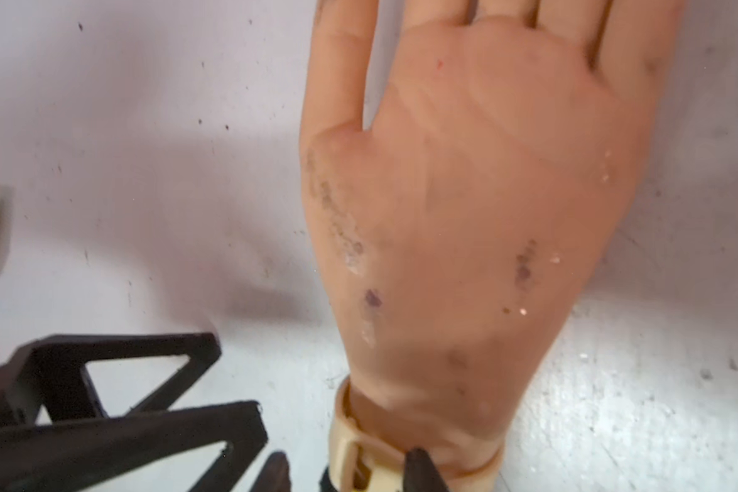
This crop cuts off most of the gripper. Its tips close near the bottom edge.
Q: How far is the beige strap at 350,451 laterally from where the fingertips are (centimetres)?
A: Left: 0.3 cm
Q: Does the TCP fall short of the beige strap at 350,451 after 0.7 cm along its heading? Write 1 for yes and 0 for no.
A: 1
